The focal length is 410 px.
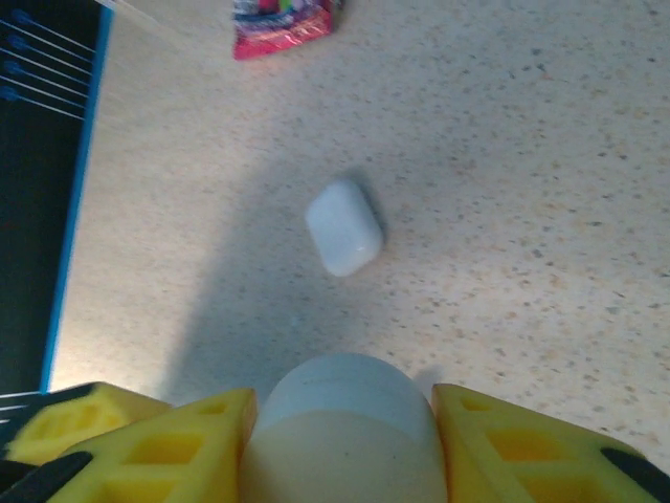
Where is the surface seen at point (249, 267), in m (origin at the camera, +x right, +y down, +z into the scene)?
(-0.070, 0.010, 0.333)

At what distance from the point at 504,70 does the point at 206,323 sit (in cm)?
29.6

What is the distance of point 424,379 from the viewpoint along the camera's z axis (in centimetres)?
22.7

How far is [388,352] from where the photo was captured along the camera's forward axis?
0.24 meters

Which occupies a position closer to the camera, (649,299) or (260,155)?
(649,299)

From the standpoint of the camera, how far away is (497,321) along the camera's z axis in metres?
0.21

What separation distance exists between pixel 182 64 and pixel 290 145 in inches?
8.76

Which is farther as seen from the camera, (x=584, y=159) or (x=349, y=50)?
(x=349, y=50)

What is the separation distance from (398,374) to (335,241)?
17.0 centimetres

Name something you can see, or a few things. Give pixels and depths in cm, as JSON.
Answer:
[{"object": "white case", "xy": [345, 228], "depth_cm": 24.9}, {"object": "pink snack bag", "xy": [282, 21], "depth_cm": 31.2}]

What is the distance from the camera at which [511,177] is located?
212mm

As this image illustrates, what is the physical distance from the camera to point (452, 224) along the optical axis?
22.9cm

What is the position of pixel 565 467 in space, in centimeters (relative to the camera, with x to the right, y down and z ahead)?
(3.3, 3.0, 5.8)

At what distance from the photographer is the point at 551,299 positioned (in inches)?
7.60

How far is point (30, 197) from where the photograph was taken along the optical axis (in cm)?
60.0

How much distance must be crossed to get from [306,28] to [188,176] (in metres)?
0.19

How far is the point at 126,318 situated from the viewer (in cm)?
45.7

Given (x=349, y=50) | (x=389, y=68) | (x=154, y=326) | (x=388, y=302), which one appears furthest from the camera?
(x=154, y=326)
